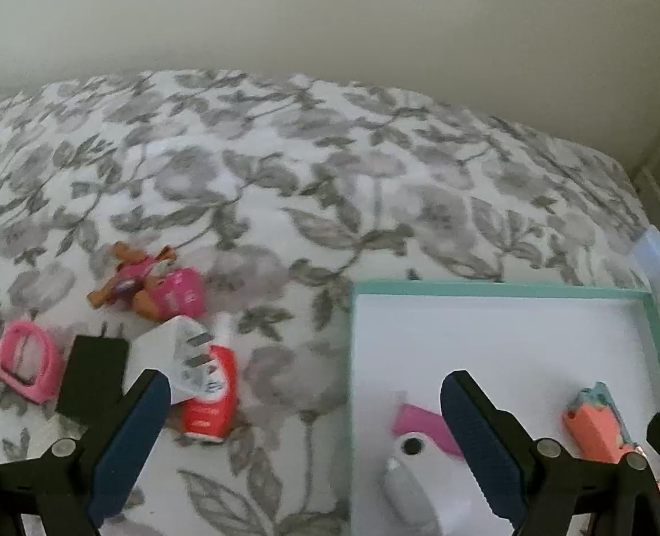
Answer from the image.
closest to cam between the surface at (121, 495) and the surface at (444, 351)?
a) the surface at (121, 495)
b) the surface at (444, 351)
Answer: a
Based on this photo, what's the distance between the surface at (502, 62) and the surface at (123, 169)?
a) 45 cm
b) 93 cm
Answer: a
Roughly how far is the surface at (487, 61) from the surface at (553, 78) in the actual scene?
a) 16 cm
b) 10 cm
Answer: b
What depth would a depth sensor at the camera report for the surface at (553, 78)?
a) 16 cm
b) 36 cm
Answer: b
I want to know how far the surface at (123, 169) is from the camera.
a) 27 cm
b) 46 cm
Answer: a
